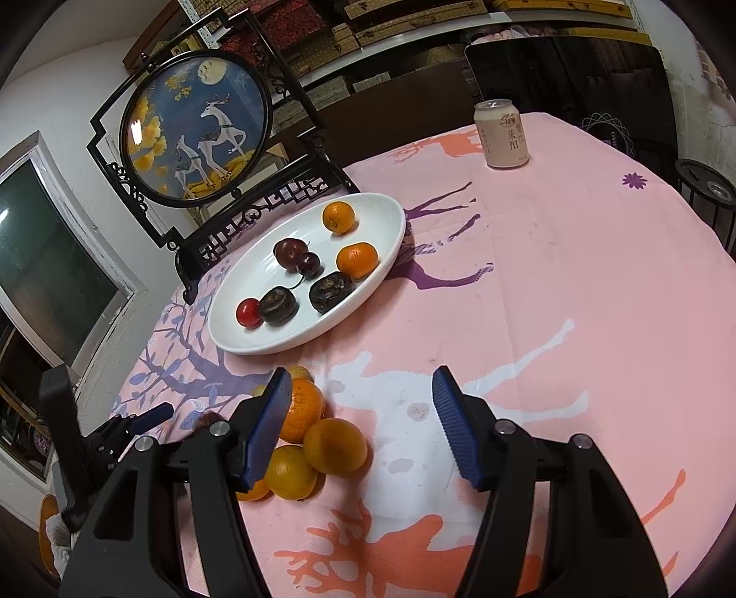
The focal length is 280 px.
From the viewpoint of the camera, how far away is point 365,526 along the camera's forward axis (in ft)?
0.41

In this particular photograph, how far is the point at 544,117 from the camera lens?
1.290 ft

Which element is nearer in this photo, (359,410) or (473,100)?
(359,410)

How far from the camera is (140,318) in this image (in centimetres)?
104.6

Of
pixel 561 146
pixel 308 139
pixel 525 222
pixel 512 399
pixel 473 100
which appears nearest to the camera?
pixel 512 399

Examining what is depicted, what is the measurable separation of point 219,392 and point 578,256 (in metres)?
0.36

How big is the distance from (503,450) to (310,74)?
1280mm

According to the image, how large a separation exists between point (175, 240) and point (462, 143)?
1.921ft

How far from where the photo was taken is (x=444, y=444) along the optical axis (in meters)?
0.14

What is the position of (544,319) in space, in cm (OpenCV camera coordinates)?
(12.1, 1.3, 16.2)

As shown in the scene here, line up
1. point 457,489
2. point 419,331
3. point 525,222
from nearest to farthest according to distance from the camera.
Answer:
1. point 457,489
2. point 419,331
3. point 525,222

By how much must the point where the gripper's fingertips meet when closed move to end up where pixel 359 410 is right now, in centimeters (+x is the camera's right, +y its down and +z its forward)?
(-0.5, 3.9, 5.4)

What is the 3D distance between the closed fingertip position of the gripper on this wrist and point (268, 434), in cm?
5.6

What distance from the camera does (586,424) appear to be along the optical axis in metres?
0.10

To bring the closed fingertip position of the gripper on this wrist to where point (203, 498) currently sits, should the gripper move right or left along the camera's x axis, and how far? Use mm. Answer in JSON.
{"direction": "left", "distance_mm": 39}

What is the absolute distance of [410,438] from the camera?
6.09 inches

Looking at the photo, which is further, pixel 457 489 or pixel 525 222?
pixel 525 222

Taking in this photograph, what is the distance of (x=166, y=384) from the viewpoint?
0.32 m

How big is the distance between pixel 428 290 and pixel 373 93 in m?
1.04

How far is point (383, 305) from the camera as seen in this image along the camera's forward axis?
0.24m

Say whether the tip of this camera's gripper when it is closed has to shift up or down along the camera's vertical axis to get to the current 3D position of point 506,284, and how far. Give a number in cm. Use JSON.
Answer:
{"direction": "up", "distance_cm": 4.9}

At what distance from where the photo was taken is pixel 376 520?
125mm

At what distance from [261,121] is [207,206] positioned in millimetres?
1147

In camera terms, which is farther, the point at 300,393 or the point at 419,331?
the point at 419,331

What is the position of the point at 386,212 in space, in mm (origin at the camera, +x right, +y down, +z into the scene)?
(25, -101, 313)

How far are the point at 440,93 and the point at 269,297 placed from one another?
103.7 centimetres

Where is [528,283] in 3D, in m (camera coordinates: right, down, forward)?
(0.123, -0.013, 0.187)
